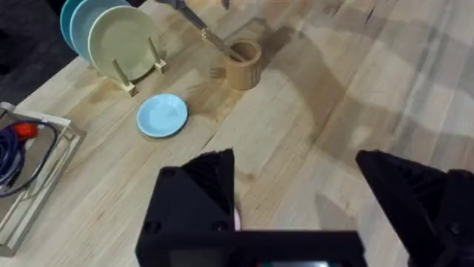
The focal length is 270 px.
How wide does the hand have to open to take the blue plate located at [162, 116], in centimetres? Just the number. 8.1
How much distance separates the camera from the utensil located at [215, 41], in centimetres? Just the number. 40.5
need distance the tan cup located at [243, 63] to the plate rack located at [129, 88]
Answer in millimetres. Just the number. 190
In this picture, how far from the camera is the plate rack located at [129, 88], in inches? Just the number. 17.4
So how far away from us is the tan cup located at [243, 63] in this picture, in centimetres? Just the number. 41.2
